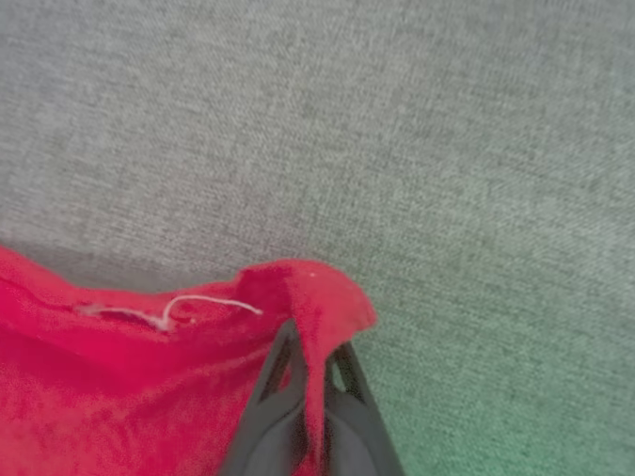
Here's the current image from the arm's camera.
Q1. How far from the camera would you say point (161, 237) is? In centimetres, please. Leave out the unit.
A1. 11.1

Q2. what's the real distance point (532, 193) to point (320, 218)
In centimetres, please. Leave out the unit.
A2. 4.9

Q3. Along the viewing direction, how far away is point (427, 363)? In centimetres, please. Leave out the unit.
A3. 10.3

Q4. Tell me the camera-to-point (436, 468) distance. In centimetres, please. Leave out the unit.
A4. 10.0

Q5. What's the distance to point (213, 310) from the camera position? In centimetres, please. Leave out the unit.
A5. 9.8

